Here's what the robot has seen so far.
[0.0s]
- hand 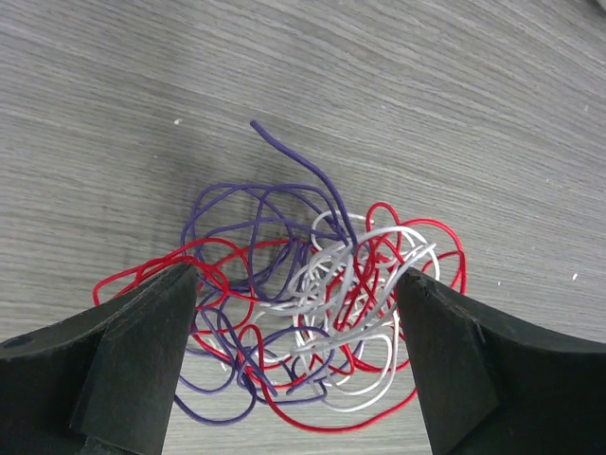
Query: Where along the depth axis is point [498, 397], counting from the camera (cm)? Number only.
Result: 7.4
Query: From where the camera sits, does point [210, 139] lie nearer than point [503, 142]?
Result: yep
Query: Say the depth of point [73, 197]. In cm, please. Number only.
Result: 16.0
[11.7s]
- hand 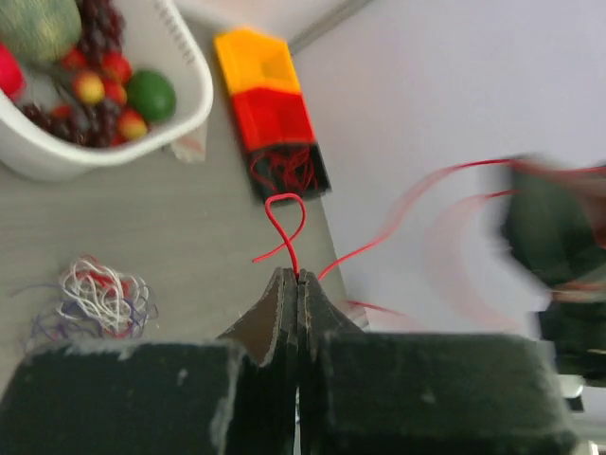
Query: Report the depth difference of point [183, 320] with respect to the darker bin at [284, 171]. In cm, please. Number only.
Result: -22.3
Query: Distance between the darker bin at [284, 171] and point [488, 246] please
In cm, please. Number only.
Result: 46.5
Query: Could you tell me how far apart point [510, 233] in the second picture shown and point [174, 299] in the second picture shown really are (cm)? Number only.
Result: 48.9
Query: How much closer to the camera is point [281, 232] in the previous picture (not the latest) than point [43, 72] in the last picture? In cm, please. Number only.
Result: 27.6
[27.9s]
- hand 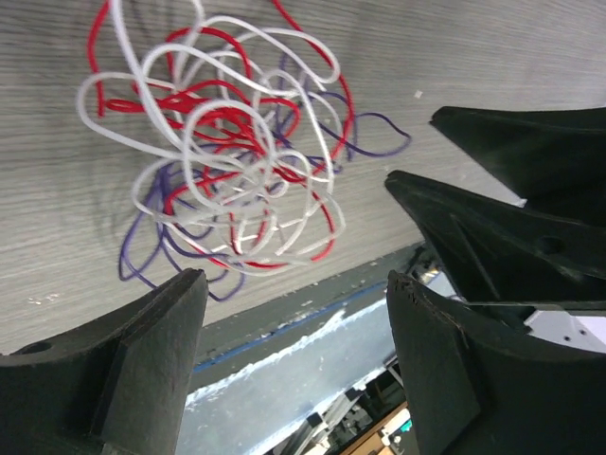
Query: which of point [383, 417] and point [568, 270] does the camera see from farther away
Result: point [383, 417]
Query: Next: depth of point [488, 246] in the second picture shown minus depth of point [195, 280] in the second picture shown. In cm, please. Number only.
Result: 18.2
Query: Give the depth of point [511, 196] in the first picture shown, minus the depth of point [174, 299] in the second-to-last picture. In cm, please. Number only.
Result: -32.9
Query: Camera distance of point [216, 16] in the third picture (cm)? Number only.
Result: 14.0
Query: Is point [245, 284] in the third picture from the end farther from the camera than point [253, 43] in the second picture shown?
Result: nope
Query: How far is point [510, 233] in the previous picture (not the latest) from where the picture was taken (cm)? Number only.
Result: 22.3
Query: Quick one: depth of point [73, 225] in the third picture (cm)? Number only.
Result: 16.2
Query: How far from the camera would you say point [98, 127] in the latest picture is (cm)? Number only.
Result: 13.7
